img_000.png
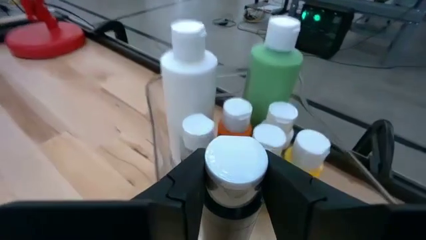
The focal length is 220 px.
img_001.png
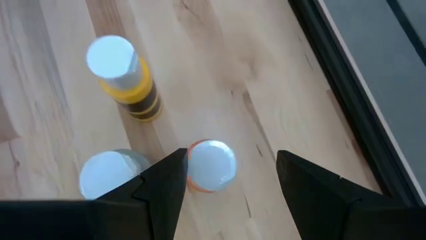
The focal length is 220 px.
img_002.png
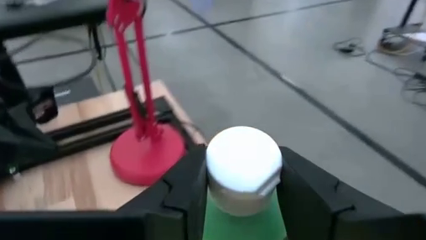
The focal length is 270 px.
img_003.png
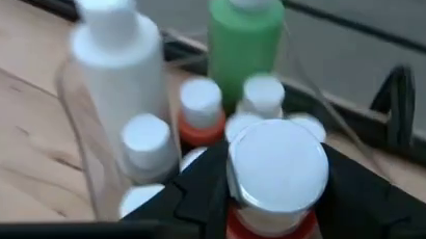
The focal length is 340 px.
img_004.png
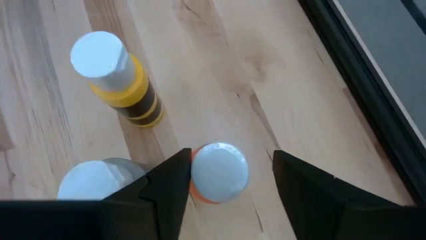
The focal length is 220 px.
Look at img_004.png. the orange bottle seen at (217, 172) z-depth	10 centimetres
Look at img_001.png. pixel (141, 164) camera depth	13 centimetres
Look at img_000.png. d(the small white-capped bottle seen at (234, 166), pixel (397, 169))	173 centimetres
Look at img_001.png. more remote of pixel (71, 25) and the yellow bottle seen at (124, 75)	pixel (71, 25)
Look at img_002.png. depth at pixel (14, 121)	34 centimetres
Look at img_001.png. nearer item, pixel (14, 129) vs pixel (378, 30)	pixel (14, 129)
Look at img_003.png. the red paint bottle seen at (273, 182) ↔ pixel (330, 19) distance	194 centimetres
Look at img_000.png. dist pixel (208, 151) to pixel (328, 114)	188 centimetres
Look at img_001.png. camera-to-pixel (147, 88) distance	15 centimetres
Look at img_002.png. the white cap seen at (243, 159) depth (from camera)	9 centimetres
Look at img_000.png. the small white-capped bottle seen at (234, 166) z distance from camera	9 centimetres
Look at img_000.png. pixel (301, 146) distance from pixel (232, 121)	6 centimetres
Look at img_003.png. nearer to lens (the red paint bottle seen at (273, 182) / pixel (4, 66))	the red paint bottle seen at (273, 182)
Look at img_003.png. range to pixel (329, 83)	153 centimetres
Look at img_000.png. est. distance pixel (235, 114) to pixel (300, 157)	6 centimetres
